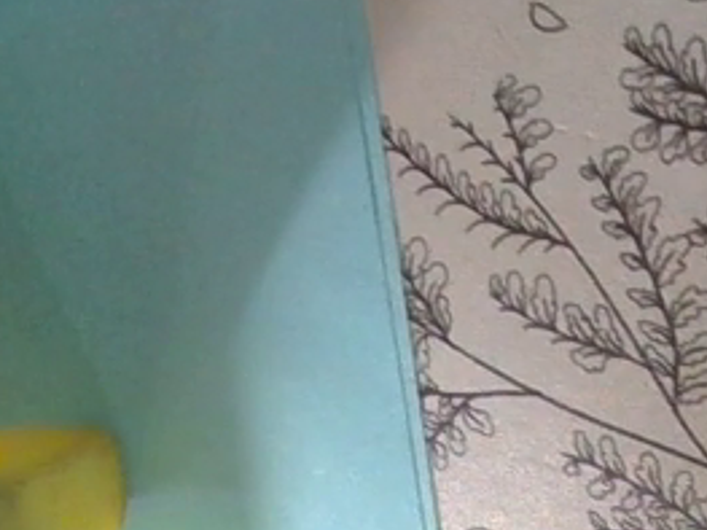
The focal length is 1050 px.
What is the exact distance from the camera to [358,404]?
135 millimetres

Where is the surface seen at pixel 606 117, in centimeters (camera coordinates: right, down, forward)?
(2.4, -1.4, 10.3)

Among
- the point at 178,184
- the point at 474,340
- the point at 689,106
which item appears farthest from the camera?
the point at 178,184

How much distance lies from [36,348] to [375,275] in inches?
2.77

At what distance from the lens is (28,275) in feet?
0.55

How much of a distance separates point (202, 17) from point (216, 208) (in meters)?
0.03

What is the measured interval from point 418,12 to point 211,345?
0.06m

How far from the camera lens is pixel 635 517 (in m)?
0.11

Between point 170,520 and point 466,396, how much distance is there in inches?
2.68

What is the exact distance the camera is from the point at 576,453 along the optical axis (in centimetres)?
11.4

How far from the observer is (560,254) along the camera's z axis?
11.0 centimetres

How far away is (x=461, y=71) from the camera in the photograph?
0.368ft

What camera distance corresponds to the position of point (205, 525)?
16.3 cm

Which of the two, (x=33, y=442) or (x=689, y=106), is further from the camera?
(x=33, y=442)

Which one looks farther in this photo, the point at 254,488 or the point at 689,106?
the point at 254,488

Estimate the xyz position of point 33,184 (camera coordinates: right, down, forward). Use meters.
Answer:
(-0.049, -0.012, 0.160)

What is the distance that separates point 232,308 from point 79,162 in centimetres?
3.3

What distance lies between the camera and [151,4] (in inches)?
5.43

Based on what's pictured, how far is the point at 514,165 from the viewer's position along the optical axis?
111 millimetres

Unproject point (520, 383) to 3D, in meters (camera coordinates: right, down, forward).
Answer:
(0.018, 0.013, 0.117)

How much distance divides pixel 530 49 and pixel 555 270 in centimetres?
2.3

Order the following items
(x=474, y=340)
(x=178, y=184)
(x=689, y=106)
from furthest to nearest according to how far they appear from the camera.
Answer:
(x=178, y=184) > (x=474, y=340) > (x=689, y=106)
